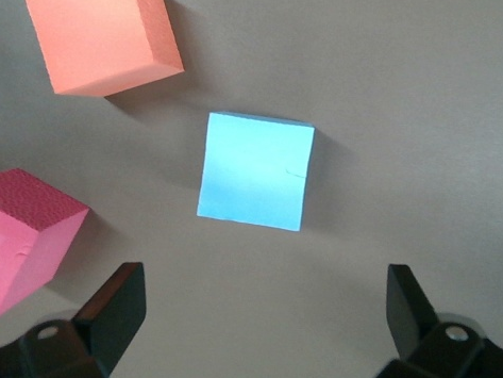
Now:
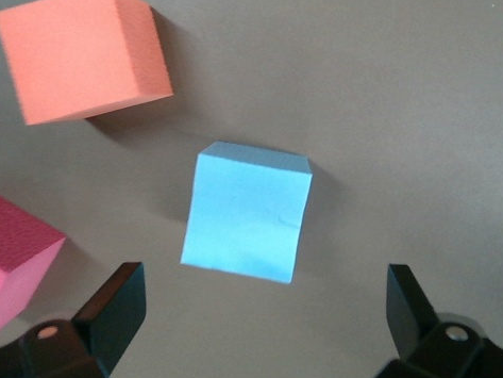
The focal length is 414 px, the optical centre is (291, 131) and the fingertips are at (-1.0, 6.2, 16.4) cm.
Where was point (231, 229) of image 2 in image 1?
[242, 182]
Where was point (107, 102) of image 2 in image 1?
[126, 70]
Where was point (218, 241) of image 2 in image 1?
[230, 194]
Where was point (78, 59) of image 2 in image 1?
[99, 31]
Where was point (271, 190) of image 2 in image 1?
[277, 143]
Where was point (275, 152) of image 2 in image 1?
[281, 119]
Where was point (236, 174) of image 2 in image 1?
[245, 129]
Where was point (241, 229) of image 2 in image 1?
[252, 182]
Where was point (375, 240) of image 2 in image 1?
[378, 198]
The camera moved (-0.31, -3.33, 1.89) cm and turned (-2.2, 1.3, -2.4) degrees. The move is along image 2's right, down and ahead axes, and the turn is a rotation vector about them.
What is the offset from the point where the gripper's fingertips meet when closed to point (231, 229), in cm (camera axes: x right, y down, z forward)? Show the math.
Same point in image 1: (242, 182)
Lens distortion: small
With the camera's turn undone = (242, 182) rotated by (2.2, -1.3, 2.4) degrees = (231, 164)
Disparity in y = 164 - 229 = -65 px
Pixels from centre = 164 - 131 = 33 px
Depth = (focal length * move down - pixels from centre * move ahead) / disparity = (414 * (-3.33) - 33 * 1.89) / (-65) = (-1378.62 - 62.37) / (-65) = -1440.99 / (-65) = 22.2 cm
Right of the camera = (x - centre x) * depth / focal length = (231 - 291) * 22.2 / 414 = -3.2 cm
Down from the camera = (y - centre y) * depth / focal length = (229 - 131) * 22.2 / 414 = 5.3 cm
From the fingertips = (right, down, depth) - fingertips = (-3.2, 5.3, 22.2) - (-1.0, 6.2, 16.4) = (-2.2, -0.9, 5.8) cm
Would the fingertips close on that exact spot? no
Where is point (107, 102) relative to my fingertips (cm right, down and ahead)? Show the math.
Same point in image 1: (126, 70)
Lens distortion: small
With the camera's turn undone = (126, 70) rotated by (2.2, -1.3, 2.4) degrees = (117, 46)
Disparity in y = 46 - 102 = -56 px
Pixels from centre = 46 - 131 = -85 px
Depth = (focal length * move down - pixels from centre * move ahead) / disparity = (414 * (-3.33) - (-85) * 1.89) / (-56) = (-1378.62 - (-160.65)) / (-56) = -1217.97 / (-56) = 21.7 cm
Right of the camera = (x - centre x) * depth / focal length = (107 - 291) * 21.7 / 414 = -9.6 cm
Down from the camera = (y - centre y) * depth / focal length = (102 - 131) * 21.7 / 414 = -1.5 cm
From the fingertips = (right, down, depth) - fingertips = (-9.6, -1.5, 21.7) - (-1.0, 6.2, 16.4) = (-8.6, -7.7, 5.3) cm
Would the fingertips close on that exact spot? no
